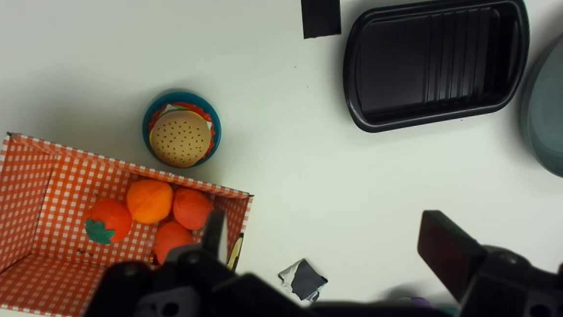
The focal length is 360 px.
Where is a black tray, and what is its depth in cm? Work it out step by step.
Pixel: (393, 73)
Edges: (342, 75), (529, 48)
Span in pixels = √((529 − 342)² + (75 − 48)²) = 189 px
Physical span ≈ 24.7 cm
Depth = focal length × physical span ÷ span in pixels = 360 × 24.7 ÷ 189 = 47.0 cm
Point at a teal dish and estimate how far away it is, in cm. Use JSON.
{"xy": [158, 103], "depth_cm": 44.9}
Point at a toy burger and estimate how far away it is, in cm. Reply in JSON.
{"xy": [181, 138], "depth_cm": 40.3}
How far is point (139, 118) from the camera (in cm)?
46.1
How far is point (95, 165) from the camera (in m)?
0.46
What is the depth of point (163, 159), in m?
0.42
